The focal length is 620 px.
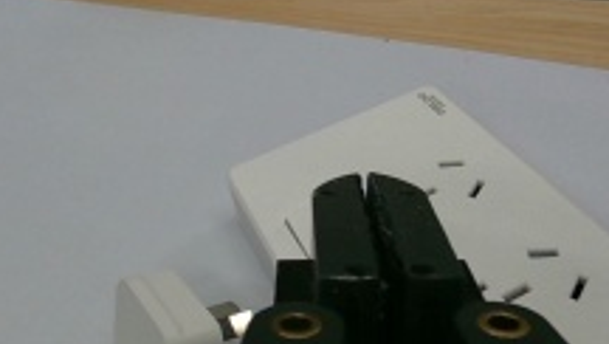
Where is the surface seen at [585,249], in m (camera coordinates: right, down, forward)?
(0.077, 0.021, 0.166)

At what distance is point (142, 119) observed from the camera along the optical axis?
0.29 m

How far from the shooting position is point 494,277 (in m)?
0.16

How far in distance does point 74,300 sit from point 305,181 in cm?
9.2

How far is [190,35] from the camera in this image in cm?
34.2

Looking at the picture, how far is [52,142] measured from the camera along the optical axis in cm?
28.8

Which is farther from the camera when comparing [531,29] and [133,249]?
[531,29]

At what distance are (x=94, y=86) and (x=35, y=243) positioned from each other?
0.355 ft

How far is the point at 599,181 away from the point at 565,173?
1.2 cm

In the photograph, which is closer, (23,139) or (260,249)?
(260,249)

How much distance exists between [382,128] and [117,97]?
0.501ft

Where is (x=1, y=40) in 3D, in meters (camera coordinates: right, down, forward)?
(-0.184, -0.080, 0.375)

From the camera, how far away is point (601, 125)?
0.24m

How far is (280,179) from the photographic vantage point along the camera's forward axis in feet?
0.68

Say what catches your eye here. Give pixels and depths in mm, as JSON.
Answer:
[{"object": "boxy white plug", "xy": [167, 336], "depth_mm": 151}]

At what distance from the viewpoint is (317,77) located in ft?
0.95

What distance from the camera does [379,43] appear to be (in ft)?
1.00

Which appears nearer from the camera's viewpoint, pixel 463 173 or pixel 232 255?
pixel 463 173
